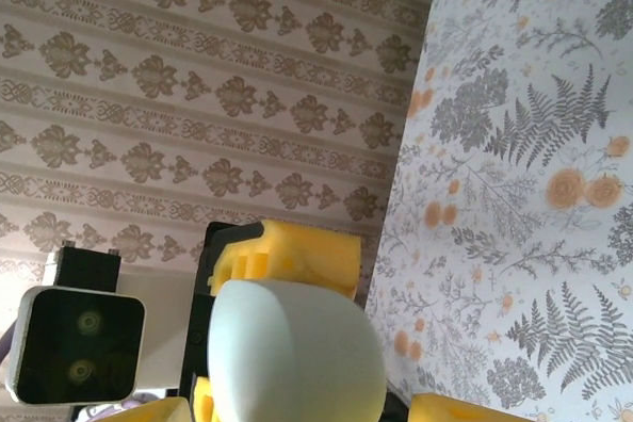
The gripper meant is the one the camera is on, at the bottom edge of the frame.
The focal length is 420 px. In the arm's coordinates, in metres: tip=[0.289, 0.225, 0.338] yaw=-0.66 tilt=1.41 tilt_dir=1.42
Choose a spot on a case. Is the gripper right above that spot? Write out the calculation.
Case: at (292, 373)
Spot straight below the gripper: (300, 413)
Error right in the picture ≈ 0.007 m
Error up in the picture ≈ 0.007 m
Picture right, in the arm's axes = (cos(yaw), sin(yaw)) = (cos(-0.66), sin(-0.66)) = (0.790, -0.613)
Picture up, in the arm's axes = (-sin(yaw), cos(yaw)) = (0.613, 0.790)
Move = error right × picture right + error up × picture up = 0.007 × (0.790, -0.613) + 0.007 × (0.613, 0.790) = (0.010, 0.001) m
Goal = tip + move = (0.289, 0.225) + (0.010, 0.001) = (0.299, 0.226) m
Distance to move = √(0.010² + 0.001²) = 0.010 m
Lined up (within 0.02 m)? 0.010 < 0.02, so yes
